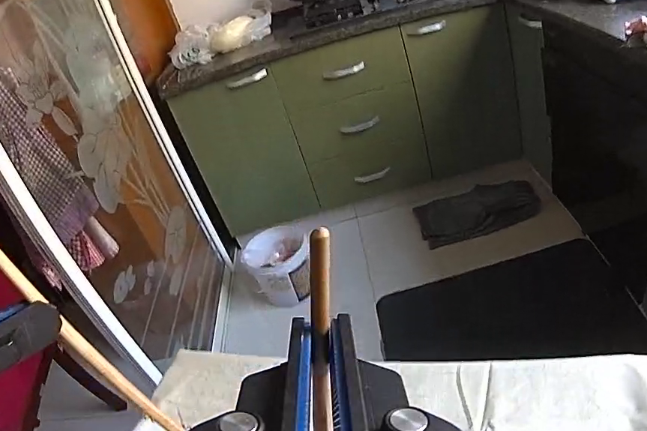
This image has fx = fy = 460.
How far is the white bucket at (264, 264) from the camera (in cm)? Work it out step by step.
True span ≈ 28.5 cm
Edges: (274, 228), (277, 304)
Apparent span = √((277 − 274)² + (304 − 228)²) = 76 px
Distance = focal length × true span / apparent span = 460 × 28.5 / 76 = 172.5 cm
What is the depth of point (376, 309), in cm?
151.4
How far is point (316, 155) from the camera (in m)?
1.76
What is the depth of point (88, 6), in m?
1.21
